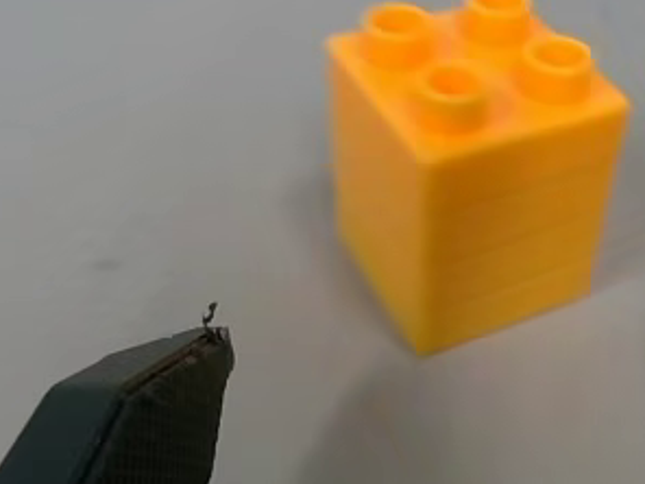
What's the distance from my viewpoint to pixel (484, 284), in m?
0.121 meters.
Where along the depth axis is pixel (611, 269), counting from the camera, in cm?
13.8 centimeters.
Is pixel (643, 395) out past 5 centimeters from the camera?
Yes.
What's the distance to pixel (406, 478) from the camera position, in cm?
11.4 centimeters.
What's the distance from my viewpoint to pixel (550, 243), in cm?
11.9 centimeters.
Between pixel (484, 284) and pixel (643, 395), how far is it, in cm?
2.9 centimeters.
